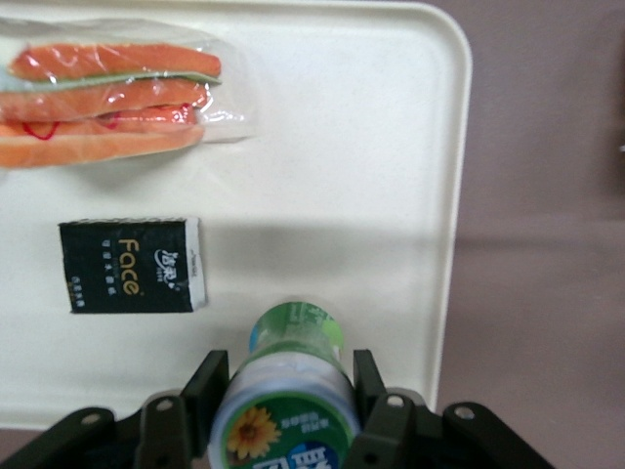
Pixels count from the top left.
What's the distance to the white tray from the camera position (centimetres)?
22.7 cm
